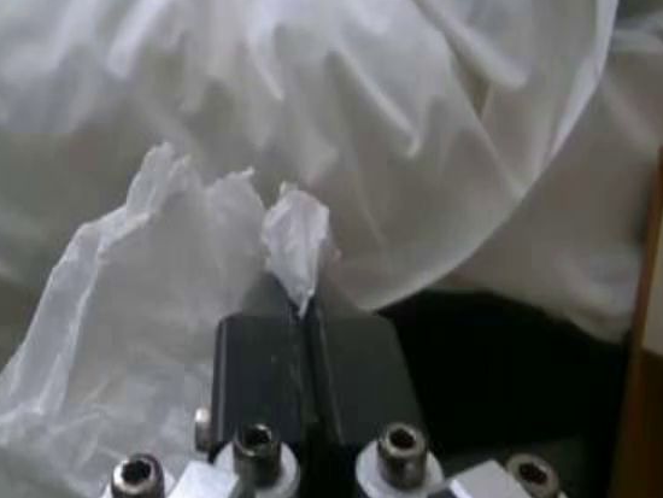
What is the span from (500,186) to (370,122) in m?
0.120

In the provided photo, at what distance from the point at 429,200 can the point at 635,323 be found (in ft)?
1.185

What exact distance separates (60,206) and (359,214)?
23.6cm

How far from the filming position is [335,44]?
488 millimetres

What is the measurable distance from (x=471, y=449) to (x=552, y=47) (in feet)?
1.139

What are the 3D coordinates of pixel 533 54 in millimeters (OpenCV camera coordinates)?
(163, -119, 518)

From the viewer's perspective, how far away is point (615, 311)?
28.05 inches

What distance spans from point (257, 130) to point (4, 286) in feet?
0.675

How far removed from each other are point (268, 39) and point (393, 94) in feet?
0.353

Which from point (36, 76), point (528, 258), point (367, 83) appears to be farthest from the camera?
point (528, 258)

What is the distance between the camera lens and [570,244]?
678 millimetres

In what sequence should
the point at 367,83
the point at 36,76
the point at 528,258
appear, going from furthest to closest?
the point at 528,258 → the point at 367,83 → the point at 36,76

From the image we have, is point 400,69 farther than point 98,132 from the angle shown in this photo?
Yes

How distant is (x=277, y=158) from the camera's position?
46.0cm

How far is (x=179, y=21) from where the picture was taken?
1.416 ft

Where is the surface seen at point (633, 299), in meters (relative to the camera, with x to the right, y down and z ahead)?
(0.341, 0.046, 0.723)

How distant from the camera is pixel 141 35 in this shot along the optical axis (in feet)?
1.358

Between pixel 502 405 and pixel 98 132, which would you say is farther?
pixel 502 405

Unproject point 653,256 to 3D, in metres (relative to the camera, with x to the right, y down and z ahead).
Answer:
(0.355, 0.008, 0.711)

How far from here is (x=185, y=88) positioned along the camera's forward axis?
0.427 meters

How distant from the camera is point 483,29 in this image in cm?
51.9

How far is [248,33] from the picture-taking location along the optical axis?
46.6 cm

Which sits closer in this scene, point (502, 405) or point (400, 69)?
point (400, 69)
